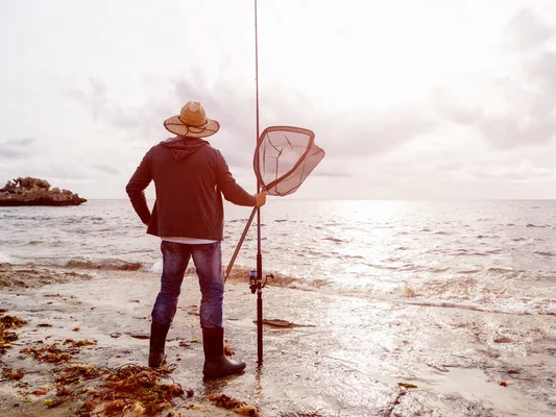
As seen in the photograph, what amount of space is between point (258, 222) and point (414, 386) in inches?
86.5

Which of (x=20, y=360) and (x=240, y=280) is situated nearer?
(x=20, y=360)

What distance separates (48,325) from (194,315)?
2075 millimetres

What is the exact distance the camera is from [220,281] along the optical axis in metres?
3.58

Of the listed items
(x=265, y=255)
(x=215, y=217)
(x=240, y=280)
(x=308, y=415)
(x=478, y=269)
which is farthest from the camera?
(x=265, y=255)

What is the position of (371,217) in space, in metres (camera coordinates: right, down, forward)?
(16.66, 1.57, 66.19)

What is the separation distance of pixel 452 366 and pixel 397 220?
5064cm

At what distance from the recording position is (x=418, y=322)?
6102 mm

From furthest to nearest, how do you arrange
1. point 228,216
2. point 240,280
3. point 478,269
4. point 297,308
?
point 228,216 → point 478,269 → point 240,280 → point 297,308

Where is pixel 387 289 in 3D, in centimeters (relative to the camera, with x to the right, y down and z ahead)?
(284, 210, 969)

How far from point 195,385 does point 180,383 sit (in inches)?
5.7

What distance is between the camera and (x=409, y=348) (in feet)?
15.8

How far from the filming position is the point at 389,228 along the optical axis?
35.1 metres

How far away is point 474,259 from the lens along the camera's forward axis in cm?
1503

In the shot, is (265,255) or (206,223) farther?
(265,255)

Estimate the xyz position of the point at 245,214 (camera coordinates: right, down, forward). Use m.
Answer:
(-6.45, 1.13, 73.25)

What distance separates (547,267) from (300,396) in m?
13.6

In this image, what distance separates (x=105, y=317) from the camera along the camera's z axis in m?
5.73

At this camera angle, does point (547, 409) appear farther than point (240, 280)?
No

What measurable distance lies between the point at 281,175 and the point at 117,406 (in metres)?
2.57

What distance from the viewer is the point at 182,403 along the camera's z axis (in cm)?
297

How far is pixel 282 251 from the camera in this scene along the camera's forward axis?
16492mm

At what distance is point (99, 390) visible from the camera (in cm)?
307
